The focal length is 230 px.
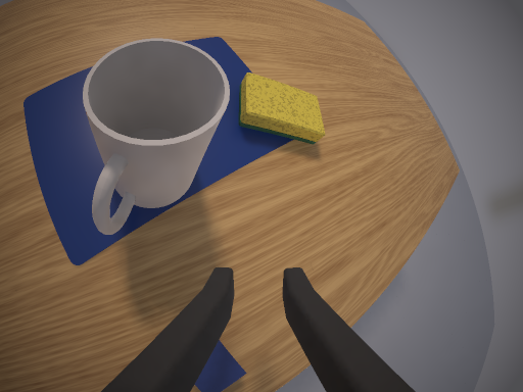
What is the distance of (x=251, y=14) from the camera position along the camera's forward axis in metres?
0.356

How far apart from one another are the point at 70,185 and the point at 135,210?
0.067 metres

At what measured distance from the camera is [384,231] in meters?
0.307

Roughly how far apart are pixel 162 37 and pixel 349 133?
1.043 feet

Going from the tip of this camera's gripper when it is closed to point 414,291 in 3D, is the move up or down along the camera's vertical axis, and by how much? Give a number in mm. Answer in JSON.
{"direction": "down", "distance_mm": 649}

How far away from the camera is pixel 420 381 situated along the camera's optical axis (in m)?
1.102

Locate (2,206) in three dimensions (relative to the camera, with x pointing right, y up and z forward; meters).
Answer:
(-0.239, -0.010, 0.113)

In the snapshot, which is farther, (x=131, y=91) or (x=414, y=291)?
(x=414, y=291)

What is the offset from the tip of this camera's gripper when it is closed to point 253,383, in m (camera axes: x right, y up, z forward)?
(-0.007, -0.135, 0.059)

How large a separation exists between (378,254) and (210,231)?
0.767 feet

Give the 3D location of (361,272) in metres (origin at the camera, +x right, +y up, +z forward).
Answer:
(0.129, -0.098, 0.264)

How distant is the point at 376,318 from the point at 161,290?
1.337 m

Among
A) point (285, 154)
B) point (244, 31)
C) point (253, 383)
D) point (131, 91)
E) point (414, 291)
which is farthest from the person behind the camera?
point (414, 291)

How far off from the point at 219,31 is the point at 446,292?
8.312 ft

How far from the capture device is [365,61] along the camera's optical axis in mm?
508

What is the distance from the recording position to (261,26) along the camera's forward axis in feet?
1.147

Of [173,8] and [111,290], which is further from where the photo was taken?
[173,8]

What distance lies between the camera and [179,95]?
0.526 feet

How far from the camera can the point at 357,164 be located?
325mm

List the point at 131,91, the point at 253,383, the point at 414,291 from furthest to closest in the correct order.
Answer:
the point at 414,291 → the point at 253,383 → the point at 131,91

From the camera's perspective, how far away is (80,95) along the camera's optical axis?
175 mm

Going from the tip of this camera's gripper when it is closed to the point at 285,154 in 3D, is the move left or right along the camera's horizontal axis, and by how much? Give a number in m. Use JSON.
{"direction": "right", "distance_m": 0.030}

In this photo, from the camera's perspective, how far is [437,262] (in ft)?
5.136

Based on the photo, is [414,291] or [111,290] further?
[414,291]

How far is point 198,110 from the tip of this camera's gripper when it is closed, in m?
0.130

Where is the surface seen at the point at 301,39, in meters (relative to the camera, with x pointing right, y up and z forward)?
(0.083, 0.320, 0.391)

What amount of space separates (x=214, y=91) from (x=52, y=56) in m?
0.264
